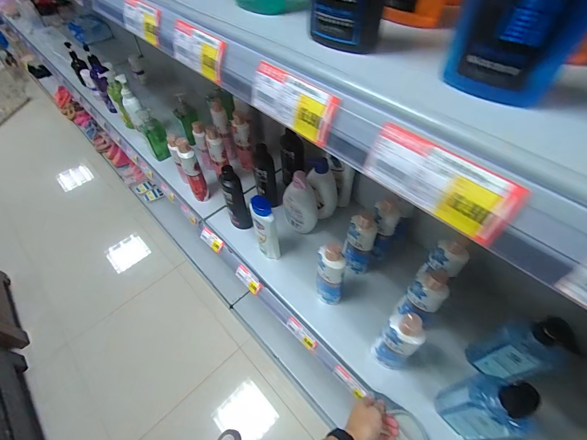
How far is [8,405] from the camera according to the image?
3.786 ft

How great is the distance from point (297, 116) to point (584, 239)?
19.7cm

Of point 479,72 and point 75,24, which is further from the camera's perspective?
point 75,24

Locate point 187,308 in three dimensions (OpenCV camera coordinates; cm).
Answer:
(-60.3, 50.2, 171.4)

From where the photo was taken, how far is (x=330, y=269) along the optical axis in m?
0.632

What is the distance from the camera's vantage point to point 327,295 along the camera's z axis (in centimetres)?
70.3

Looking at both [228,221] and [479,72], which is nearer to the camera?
[479,72]

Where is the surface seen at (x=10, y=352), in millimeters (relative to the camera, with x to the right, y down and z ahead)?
(-1311, 613, 1391)

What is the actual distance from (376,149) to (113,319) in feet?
6.031

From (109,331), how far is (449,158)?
73.21 inches

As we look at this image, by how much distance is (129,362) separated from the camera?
5.046 ft

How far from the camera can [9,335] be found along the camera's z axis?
4.592 feet

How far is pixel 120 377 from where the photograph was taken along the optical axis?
4.900 feet

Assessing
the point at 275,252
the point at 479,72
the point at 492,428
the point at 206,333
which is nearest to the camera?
the point at 479,72

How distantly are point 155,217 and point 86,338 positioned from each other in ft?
2.315

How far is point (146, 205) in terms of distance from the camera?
1.785 meters

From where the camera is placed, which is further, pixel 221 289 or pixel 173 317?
pixel 173 317

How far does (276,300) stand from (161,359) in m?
1.165

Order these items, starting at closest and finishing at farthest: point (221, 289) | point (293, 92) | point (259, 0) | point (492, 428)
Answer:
point (293, 92) < point (259, 0) < point (492, 428) < point (221, 289)

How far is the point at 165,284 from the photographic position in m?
1.730

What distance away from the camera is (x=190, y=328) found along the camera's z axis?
1.669 meters

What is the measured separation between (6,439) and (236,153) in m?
1.273

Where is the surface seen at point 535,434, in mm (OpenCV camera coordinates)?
(453, 401, 562)
